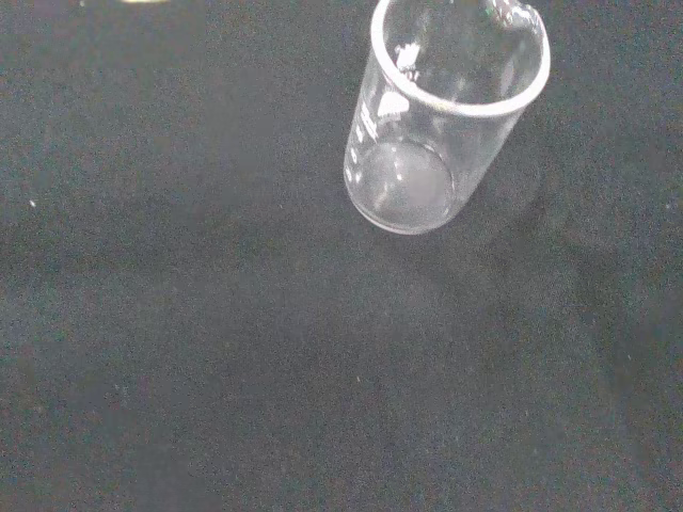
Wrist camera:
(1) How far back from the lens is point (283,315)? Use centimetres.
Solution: 23.4 cm
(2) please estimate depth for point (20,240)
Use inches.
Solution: 9.1 in
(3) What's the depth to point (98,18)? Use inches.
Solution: 11.2 in
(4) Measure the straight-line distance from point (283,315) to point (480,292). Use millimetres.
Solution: 76 mm
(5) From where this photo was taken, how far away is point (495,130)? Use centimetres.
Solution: 20.7 cm
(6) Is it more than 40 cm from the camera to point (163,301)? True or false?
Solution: False
